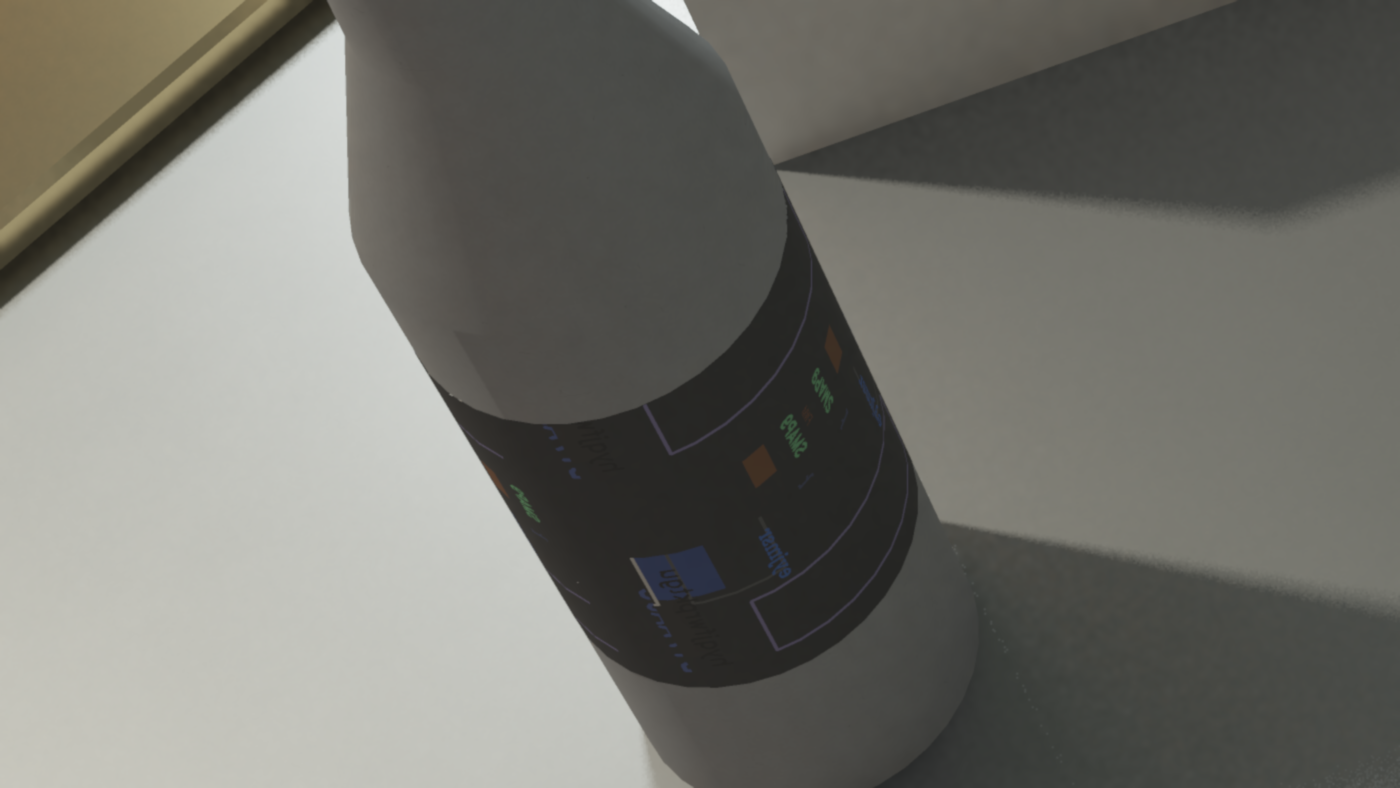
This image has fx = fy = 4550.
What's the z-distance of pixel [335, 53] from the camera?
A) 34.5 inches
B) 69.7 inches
A)
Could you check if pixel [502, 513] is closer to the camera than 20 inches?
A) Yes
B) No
B)
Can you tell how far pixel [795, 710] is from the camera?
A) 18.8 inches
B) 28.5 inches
B)
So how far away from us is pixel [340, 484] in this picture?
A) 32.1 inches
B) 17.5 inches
A)
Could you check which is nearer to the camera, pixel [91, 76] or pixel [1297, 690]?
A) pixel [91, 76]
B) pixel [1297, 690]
B)
